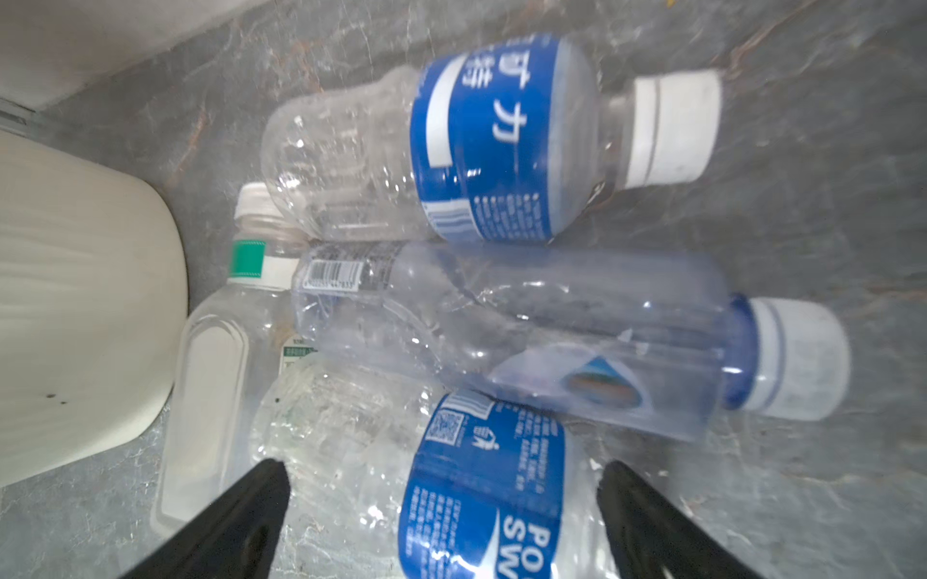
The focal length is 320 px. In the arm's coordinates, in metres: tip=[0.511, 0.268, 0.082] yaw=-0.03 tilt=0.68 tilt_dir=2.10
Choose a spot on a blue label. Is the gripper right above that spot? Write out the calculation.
Blue label: at (484, 491)
Going straight down, the gripper lands at: (453, 459)
Gap right in the picture ≈ 0.011 m
Gap up in the picture ≈ -0.007 m
Picture right, in the arm's axes = (cos(yaw), sin(yaw)) = (cos(-0.03), sin(-0.03)) = (1.000, -0.030)
Picture up, in the arm's axes = (-sin(yaw), cos(yaw)) = (0.030, 1.000)
Move = gap right × picture right + gap up × picture up = 0.011 × (1.000, -0.030) + (-0.007) × (0.030, 1.000) = (0.011, -0.007) m
Target = tip + move = (0.511, 0.268) + (0.011, -0.007) = (0.522, 0.261) m
Length of the move = √(0.011² + (-0.007)²) = 0.013 m
Lined up (within 0.02 m)? 0.013 < 0.02, so yes
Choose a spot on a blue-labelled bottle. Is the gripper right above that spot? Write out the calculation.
Blue-labelled bottle: at (474, 147)
Going straight down, the gripper lands at: (453, 459)
Gap right in the picture ≈ 0.012 m
Gap up in the picture ≈ 0.090 m
Picture right, in the arm's axes = (cos(yaw), sin(yaw)) = (cos(-0.03), sin(-0.03)) = (1.000, -0.030)
Picture up, in the arm's axes = (-sin(yaw), cos(yaw)) = (0.030, 1.000)
Move = gap right × picture right + gap up × picture up = 0.012 × (1.000, -0.030) + 0.090 × (0.030, 1.000) = (0.015, 0.090) m
Target = tip + move = (0.511, 0.268) + (0.015, 0.090) = (0.526, 0.358) m
Length of the move = √(0.015² + 0.090²) = 0.091 m
Lined up (within 0.02 m)? 0.091 ≥ 0.02, so no
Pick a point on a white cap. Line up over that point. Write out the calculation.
White cap: at (677, 101)
Going straight down, the gripper lands at: (453, 459)
Gap right in the picture ≈ 0.068 m
Gap up in the picture ≈ 0.099 m
Picture right, in the arm's axes = (cos(yaw), sin(yaw)) = (cos(-0.03), sin(-0.03)) = (1.000, -0.030)
Picture up, in the arm's axes = (-sin(yaw), cos(yaw)) = (0.030, 1.000)
Move = gap right × picture right + gap up × picture up = 0.068 × (1.000, -0.030) + 0.099 × (0.030, 1.000) = (0.071, 0.097) m
Target = tip + move = (0.511, 0.268) + (0.071, 0.097) = (0.582, 0.365) m
Length of the move = √(0.071² + 0.097²) = 0.120 m
Already lined up (within 0.02 m)? 0.120 ≥ 0.02, so no
